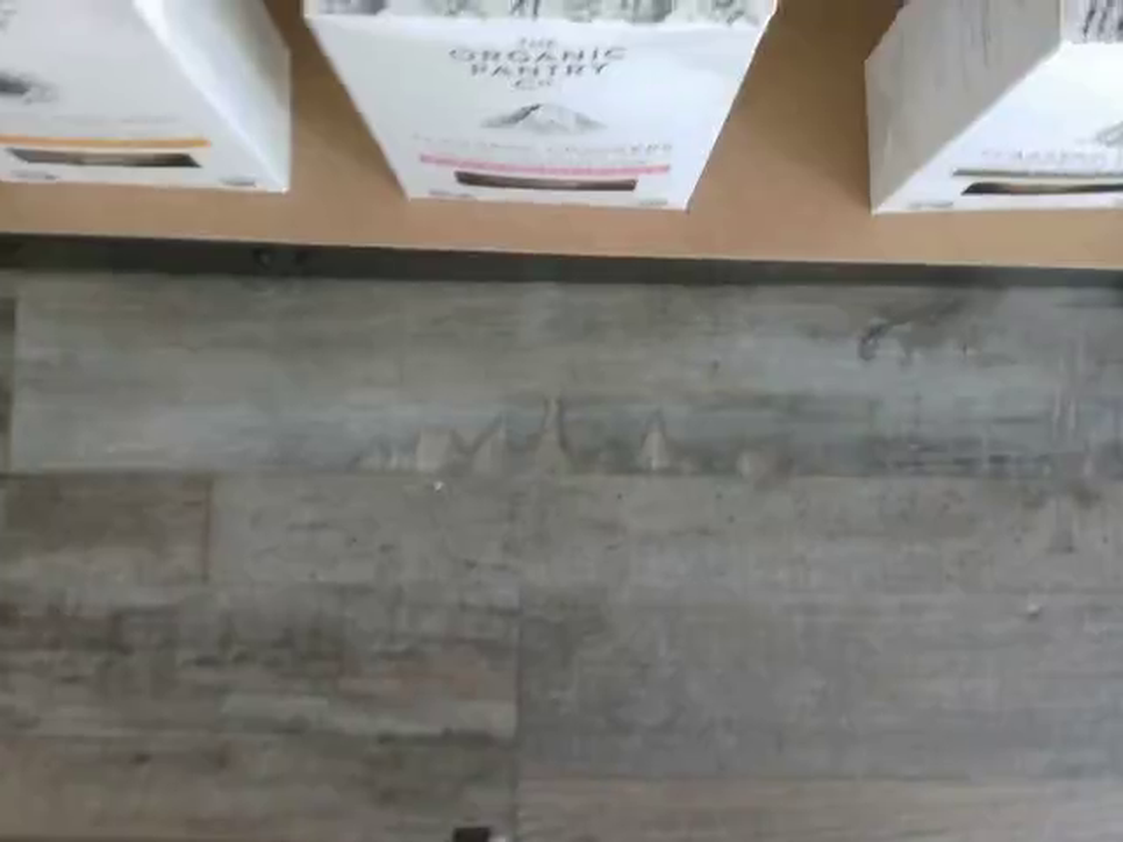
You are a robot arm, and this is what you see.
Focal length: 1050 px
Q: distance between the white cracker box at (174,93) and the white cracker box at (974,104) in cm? 25.4 cm.
